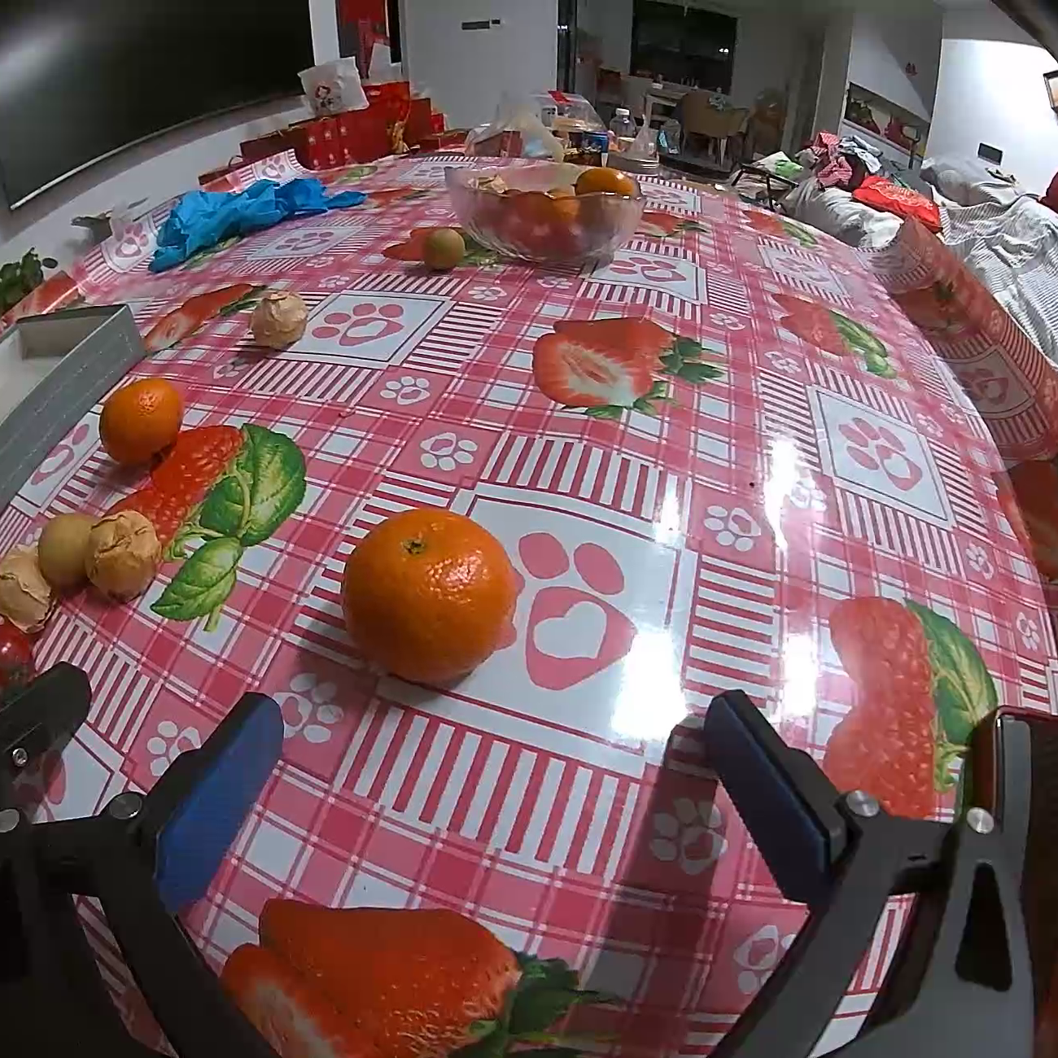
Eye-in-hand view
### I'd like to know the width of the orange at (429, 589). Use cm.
roughly 3.6 centimeters

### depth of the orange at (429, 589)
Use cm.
roughly 9.7 centimeters

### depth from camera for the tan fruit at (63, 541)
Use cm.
roughly 12.1 centimeters

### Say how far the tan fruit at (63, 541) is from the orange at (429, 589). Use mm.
roughly 132 millimeters

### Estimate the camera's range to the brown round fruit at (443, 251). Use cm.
roughly 24.3 centimeters

